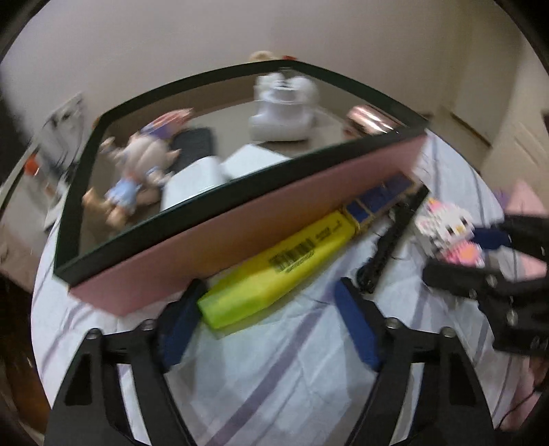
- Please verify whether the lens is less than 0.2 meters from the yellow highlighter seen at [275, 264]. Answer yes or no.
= yes
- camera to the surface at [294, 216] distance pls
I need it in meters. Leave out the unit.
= 0.114
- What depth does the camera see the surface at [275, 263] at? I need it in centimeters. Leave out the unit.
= 10.9
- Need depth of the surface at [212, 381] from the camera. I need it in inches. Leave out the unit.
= 3.3
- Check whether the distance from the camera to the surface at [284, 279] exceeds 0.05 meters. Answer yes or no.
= yes
